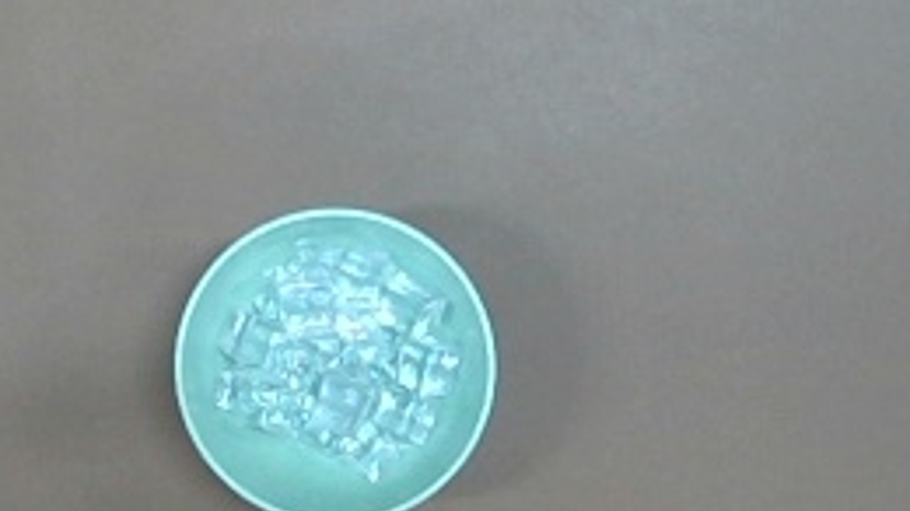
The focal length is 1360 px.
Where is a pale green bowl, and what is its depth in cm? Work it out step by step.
Position in the image: (278, 474)
Endpoints: (222, 253), (447, 478)
Apparent size = √((447 − 222)² + (478 − 253)²) = 318 px
Physical size ≈ 13.5 cm
Depth = focal length × physical size ÷ apparent size = 1360 × 13.5 ÷ 318 = 57.7 cm
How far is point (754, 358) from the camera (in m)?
0.614
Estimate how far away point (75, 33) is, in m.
0.601
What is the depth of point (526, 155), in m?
0.605
